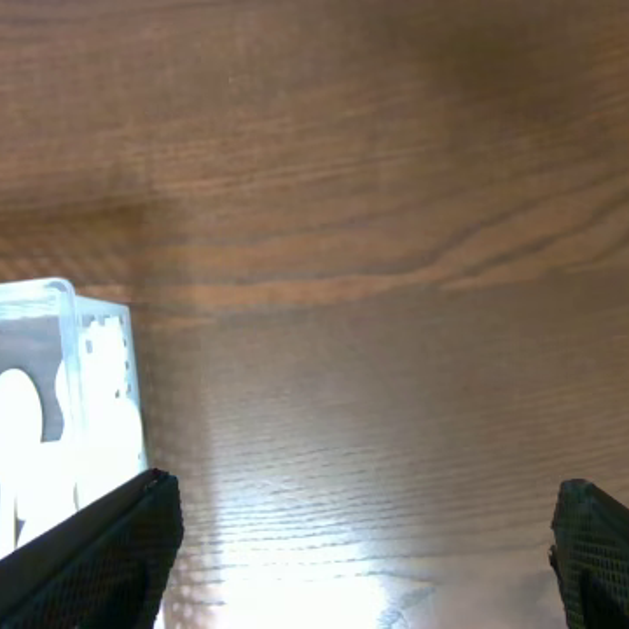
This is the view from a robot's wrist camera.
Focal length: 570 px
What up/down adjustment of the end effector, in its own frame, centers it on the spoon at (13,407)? down by 5.0 inches
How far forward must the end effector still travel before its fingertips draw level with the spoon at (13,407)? around 8.5 inches
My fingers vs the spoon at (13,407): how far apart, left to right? left by 8.5 inches
